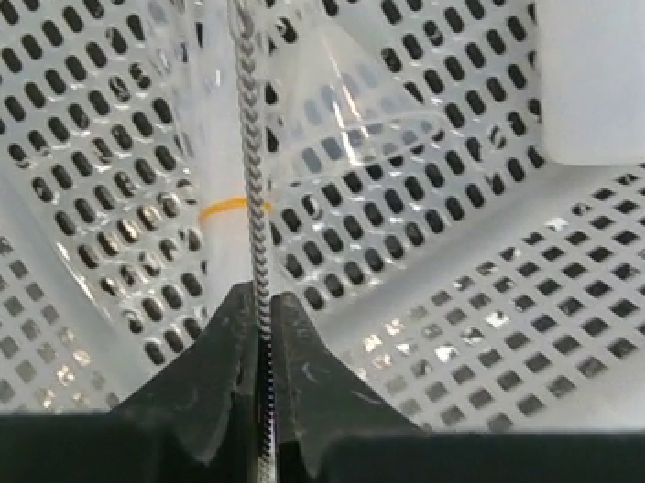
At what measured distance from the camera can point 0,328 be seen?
238mm

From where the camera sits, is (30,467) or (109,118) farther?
(109,118)

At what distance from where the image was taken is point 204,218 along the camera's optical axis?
272 mm

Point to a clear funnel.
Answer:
(343, 101)

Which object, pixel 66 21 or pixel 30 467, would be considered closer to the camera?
pixel 30 467

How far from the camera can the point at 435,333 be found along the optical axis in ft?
0.86

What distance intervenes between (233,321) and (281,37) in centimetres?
18.2

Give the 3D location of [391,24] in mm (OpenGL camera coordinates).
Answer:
(26, 84, -275)

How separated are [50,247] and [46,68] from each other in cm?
7.0

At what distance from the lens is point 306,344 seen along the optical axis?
0.11 meters

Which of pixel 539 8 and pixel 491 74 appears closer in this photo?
pixel 539 8

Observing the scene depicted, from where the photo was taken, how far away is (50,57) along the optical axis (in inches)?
10.45

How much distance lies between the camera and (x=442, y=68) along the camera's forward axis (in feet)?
0.92

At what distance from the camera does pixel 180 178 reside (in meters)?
0.28

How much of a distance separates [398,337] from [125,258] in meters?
0.11

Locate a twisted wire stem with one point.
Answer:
(251, 149)

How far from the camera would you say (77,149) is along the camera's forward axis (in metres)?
0.27

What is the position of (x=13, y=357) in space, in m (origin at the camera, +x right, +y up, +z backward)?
(-0.105, -0.039, -0.237)

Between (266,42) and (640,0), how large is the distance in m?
0.13
